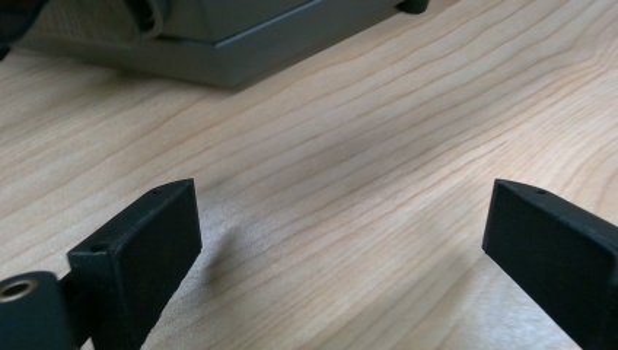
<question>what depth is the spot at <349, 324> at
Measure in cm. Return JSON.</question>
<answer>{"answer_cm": 12.2}</answer>
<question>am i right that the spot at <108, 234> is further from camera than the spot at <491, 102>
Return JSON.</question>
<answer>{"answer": false}</answer>
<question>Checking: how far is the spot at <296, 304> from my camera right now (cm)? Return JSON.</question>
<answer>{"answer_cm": 12.5}</answer>
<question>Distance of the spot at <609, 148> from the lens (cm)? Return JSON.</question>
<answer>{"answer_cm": 15.9}</answer>
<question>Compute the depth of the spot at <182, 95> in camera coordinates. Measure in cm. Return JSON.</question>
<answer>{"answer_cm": 17.2}</answer>
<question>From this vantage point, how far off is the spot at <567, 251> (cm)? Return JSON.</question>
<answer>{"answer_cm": 7.1}</answer>
